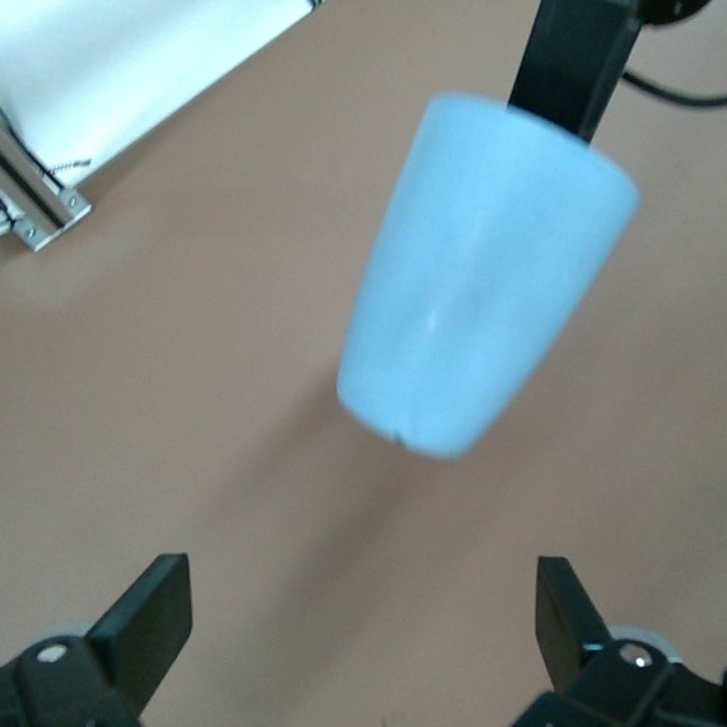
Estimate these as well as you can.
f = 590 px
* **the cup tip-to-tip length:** 161 mm
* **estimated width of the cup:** 102 mm
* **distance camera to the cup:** 266 mm
